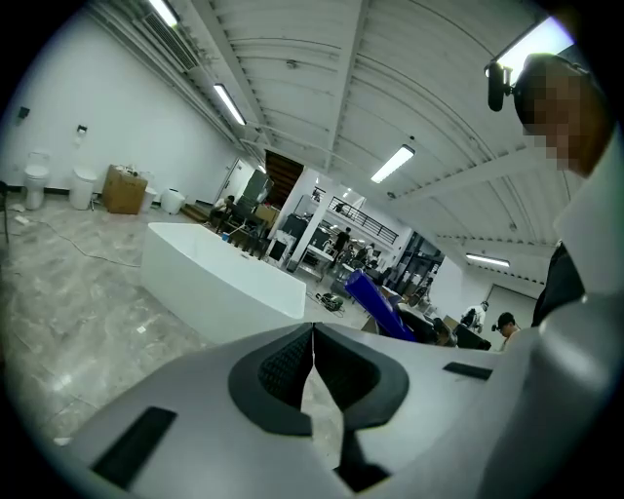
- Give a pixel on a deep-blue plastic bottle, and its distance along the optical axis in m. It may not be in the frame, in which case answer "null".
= null
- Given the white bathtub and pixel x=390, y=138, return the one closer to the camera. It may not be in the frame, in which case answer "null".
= white bathtub
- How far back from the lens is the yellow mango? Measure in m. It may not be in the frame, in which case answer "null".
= null
